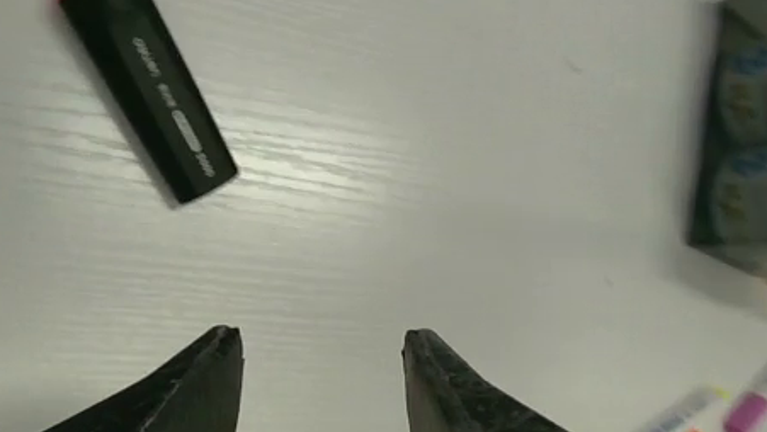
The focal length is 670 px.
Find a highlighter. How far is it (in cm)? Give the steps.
Position in the image: (106, 2)
Endpoints: (94, 64), (165, 27)
Apparent span = √((165 − 94)² + (64 − 27)²) = 80 px
True span ≈ 2.5 cm
Depth = focal length × true span / apparent span = 670 × 2.5 / 80 = 20.9 cm
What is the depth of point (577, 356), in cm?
31.9
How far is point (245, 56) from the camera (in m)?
0.236
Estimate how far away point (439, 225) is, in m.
0.278
